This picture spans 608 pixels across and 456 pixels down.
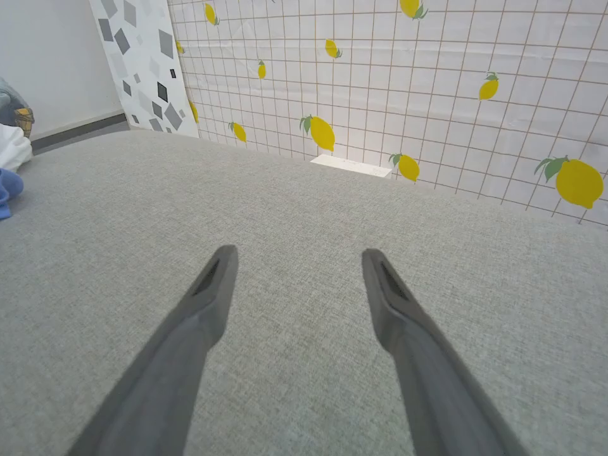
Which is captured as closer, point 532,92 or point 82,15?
point 532,92

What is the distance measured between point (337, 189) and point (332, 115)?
2.048ft

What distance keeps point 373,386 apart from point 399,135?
2.394ft

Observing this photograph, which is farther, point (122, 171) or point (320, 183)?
point (122, 171)

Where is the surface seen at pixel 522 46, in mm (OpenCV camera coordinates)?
(393, -326, 562)

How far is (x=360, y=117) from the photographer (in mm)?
803

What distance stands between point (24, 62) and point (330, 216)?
6.144ft

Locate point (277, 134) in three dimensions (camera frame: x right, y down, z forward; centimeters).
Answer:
(-8.2, -29.6, 98.7)

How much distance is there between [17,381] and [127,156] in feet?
1.008

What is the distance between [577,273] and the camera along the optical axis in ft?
0.636

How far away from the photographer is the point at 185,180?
0.312m

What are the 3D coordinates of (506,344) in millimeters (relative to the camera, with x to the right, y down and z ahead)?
(96, 55, 150)

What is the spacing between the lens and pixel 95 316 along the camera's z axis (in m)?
0.170

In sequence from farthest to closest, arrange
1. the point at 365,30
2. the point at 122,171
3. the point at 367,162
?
the point at 367,162, the point at 365,30, the point at 122,171

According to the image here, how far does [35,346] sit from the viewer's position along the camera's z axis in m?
0.156

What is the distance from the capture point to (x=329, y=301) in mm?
174

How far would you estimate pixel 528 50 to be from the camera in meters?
0.560

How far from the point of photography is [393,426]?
0.399ft

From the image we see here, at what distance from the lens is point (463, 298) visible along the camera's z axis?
0.174 meters

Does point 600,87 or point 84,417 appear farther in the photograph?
point 600,87

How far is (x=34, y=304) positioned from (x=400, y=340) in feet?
0.707

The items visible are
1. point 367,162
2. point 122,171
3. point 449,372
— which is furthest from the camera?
point 367,162

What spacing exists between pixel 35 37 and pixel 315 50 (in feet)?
4.784
